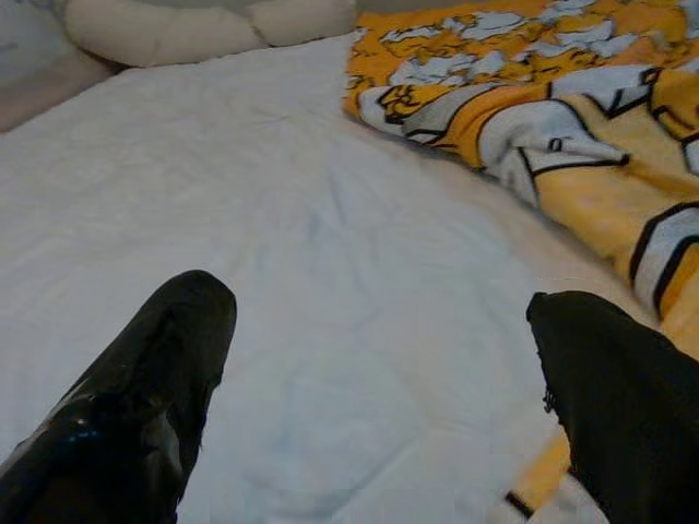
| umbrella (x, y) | Not in view |
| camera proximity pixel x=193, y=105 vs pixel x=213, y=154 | Pixel x=213, y=154 |
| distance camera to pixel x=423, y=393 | 28 centimetres |
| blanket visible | Yes |
